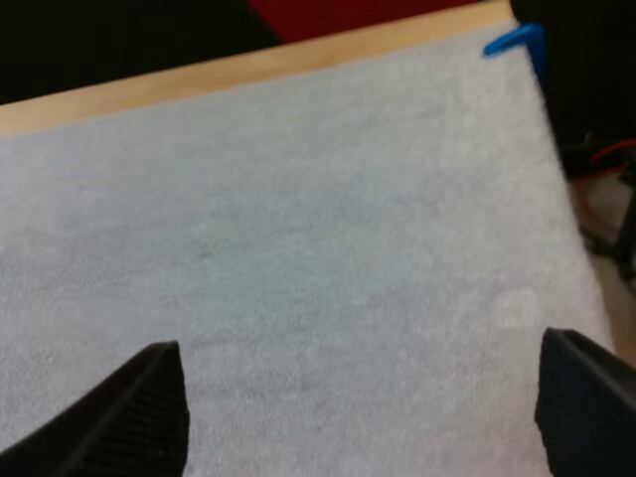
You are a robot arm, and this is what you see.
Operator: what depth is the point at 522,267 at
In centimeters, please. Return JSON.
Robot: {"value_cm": 45.3}
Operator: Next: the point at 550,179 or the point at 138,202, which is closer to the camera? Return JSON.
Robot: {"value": "point at 550,179"}
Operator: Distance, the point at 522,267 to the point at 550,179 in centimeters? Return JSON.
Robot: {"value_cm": 8.4}
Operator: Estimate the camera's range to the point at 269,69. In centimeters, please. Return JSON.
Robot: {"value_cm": 62.7}
